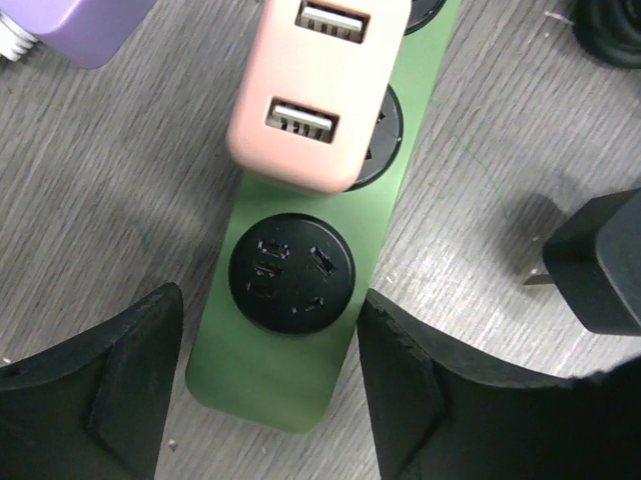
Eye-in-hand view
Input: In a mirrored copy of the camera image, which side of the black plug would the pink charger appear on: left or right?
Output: right
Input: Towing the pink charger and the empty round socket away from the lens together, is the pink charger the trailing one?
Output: yes
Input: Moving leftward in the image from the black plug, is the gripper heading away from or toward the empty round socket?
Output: toward
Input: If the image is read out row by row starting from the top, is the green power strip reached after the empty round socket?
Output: yes
